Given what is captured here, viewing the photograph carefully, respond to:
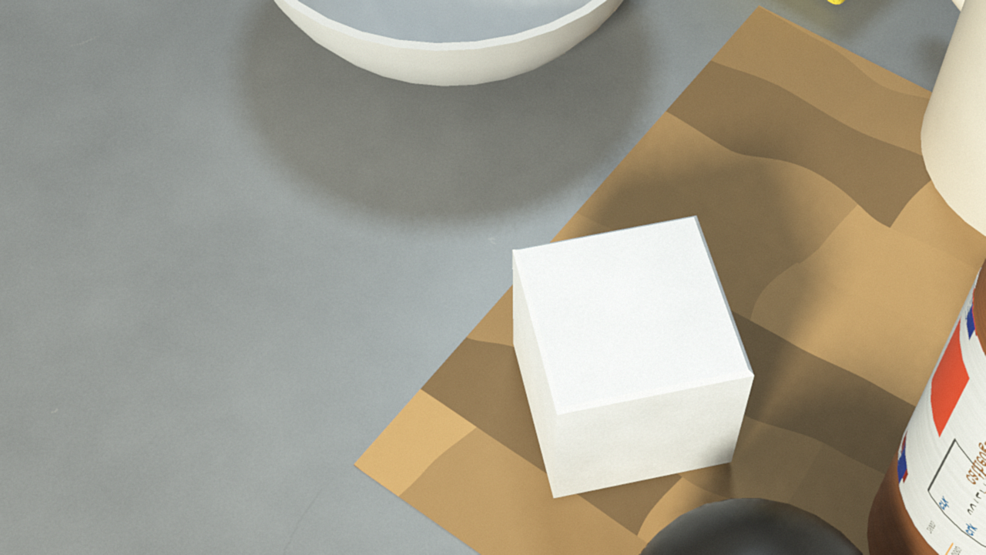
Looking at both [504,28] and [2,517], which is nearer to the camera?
[2,517]

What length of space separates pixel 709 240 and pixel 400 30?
0.433 feet

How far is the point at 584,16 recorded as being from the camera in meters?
0.449

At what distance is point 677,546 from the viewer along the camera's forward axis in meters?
0.347

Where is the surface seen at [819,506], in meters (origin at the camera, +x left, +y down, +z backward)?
(-0.091, 0.064, -0.414)

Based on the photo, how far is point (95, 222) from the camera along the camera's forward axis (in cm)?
47.3

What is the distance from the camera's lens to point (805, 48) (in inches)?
19.99

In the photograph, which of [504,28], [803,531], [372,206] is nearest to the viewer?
[803,531]

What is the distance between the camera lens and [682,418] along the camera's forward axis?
1.284 feet

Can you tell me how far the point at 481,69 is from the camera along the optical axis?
17.91 inches

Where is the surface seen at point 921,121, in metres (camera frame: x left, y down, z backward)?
(-0.141, -0.051, -0.490)

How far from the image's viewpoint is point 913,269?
45.7 cm

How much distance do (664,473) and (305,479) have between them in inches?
4.00

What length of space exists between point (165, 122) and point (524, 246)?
0.129 meters

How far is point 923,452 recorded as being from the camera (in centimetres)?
35.2

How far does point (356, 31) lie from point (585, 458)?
14.7 cm

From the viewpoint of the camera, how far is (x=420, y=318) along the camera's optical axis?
45.1 centimetres

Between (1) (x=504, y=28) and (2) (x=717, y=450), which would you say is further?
(1) (x=504, y=28)

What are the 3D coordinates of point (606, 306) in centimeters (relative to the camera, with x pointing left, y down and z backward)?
(-3.0, 0.8, -39.1)

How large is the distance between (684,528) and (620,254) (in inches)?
3.21

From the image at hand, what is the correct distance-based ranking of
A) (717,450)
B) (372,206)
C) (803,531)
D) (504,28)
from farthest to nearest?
(504,28), (372,206), (717,450), (803,531)

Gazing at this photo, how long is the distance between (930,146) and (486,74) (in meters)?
0.143
